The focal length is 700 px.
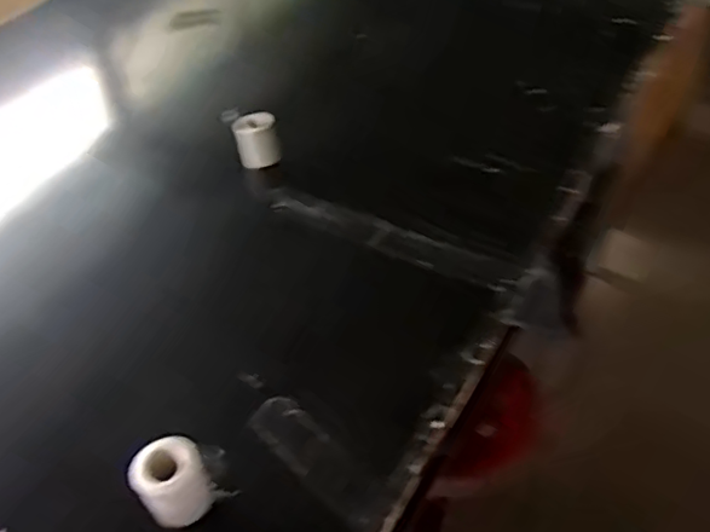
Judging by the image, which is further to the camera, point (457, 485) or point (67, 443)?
point (457, 485)

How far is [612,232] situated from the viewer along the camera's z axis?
195.6cm

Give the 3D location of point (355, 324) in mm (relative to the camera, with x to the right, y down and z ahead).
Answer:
(0, 83, 992)

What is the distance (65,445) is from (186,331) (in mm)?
297

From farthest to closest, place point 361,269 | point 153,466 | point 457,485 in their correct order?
point 457,485 → point 361,269 → point 153,466

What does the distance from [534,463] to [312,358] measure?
107.2 cm

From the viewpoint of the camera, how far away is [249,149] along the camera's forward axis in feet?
3.139

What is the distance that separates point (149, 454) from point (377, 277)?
444 mm

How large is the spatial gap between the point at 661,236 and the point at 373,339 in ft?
5.862

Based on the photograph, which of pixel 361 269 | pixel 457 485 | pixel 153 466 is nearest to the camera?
pixel 153 466

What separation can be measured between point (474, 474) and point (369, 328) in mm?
485

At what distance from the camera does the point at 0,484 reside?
112.7 cm

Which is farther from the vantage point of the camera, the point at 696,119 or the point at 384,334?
the point at 696,119

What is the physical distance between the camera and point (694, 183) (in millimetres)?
2465

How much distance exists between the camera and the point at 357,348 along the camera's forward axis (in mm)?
1002

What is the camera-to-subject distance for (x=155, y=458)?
0.604 meters

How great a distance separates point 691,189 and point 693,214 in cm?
9.1

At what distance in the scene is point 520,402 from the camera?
4.353 feet

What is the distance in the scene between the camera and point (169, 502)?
1.946 ft

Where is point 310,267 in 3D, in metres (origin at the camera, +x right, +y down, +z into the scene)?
(-0.062, 0.003, 0.970)

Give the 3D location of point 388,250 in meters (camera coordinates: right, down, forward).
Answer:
(0.042, -0.019, 0.870)

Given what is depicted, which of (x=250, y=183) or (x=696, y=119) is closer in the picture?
(x=250, y=183)

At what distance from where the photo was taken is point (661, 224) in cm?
246.5
